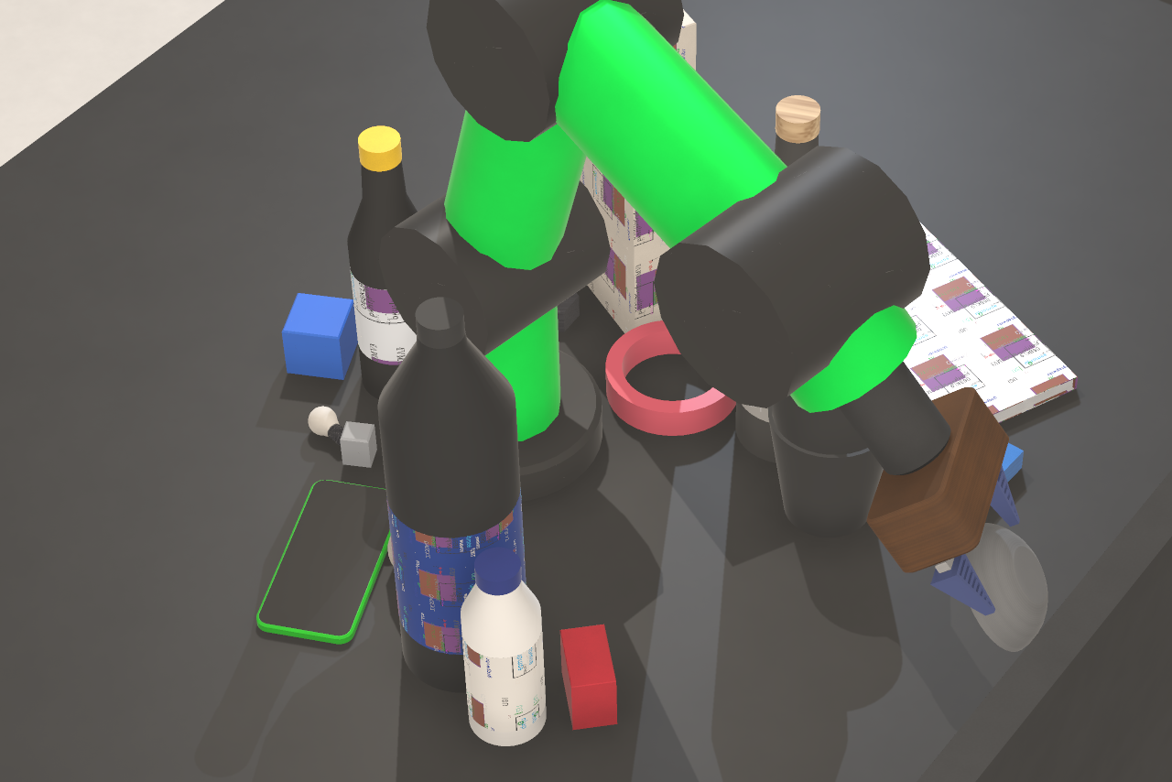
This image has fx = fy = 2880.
Tell me how far into the scene the bottle at x=503, y=652 sits, measured from the camera. (Unit: m) Number only.
Answer: 1.86
Tell me how far into the scene the block at x=589, y=677 sits, measured from the camera. (Unit: m) Number only.
Answer: 1.91
Tell me how far into the scene the cup at x=819, y=479 sits, measured from the camera. (Unit: m) Number only.
Answer: 2.00
Tell me how far into the scene pixel x=687, y=262 sits, measured from the camera. (Unit: m) Number only.
Answer: 1.65
Tell me how far into the scene pixel x=439, y=267 sits, measured from the camera. (Unit: m) Number only.
Answer: 1.96
Tell me how far into the scene pixel x=575, y=167 sits, measured from the camera. (Unit: m) Number only.
Answer: 1.89
